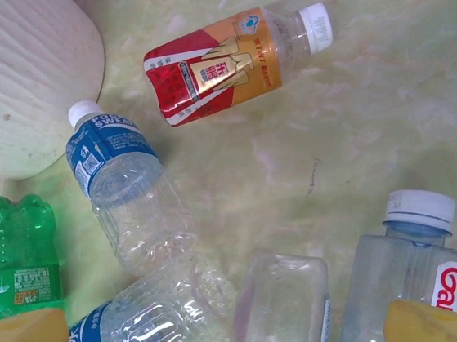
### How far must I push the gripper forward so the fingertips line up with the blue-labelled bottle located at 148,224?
Approx. 11.6 cm.

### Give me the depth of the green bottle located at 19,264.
25.8 cm.

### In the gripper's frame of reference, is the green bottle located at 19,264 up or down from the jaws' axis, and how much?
The up/down offset of the green bottle located at 19,264 from the tool axis, in the gripper frame, is 8.7 cm down.

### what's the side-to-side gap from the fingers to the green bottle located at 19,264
My estimate is 16.5 cm to the left.

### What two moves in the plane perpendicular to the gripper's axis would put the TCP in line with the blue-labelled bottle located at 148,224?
You'd move 4.9 cm to the left and 3.4 cm down.

